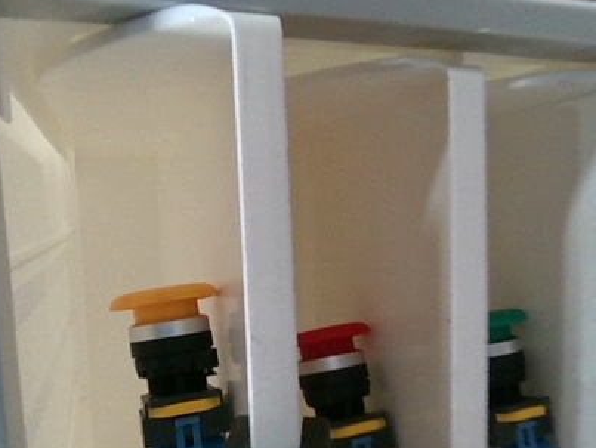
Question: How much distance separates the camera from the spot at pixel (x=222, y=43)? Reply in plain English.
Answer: Looking through the camera, the spot at pixel (x=222, y=43) is about 14.2 cm away.

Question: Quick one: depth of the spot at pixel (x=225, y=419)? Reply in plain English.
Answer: The distance from the camera to the spot at pixel (x=225, y=419) comes out to 20.1 cm.

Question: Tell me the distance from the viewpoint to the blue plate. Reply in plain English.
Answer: I'd need a view that shows the blue plate, and this one doesn't.

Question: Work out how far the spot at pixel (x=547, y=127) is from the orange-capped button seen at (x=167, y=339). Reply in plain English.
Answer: A string stretched from the spot at pixel (x=547, y=127) to the orange-capped button seen at (x=167, y=339) would measure 16.6 cm.

